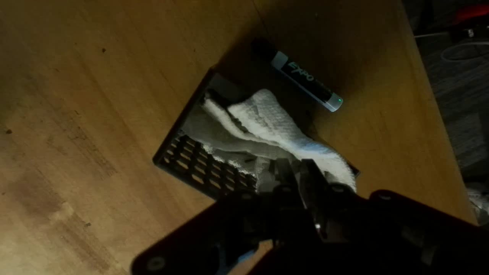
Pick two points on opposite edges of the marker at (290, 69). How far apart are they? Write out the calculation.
True span ≈ 12.0 cm
Edges: (253, 40), (339, 107)
Span in the image = sqrt((339 - 253)^2 + (107 - 40)^2) = 109 px
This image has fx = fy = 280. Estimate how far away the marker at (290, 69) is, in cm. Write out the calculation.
Depth = focal length * true span / span in the image = 280 * 12.0 / 109 = 30.8 cm
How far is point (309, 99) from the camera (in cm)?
32.8
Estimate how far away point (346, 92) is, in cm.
32.9
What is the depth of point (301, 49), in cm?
31.2
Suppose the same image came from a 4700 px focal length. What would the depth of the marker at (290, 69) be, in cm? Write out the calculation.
Depth = focal length * true span / span in the image = 4700 * 12.0 / 109 = 517.4 cm
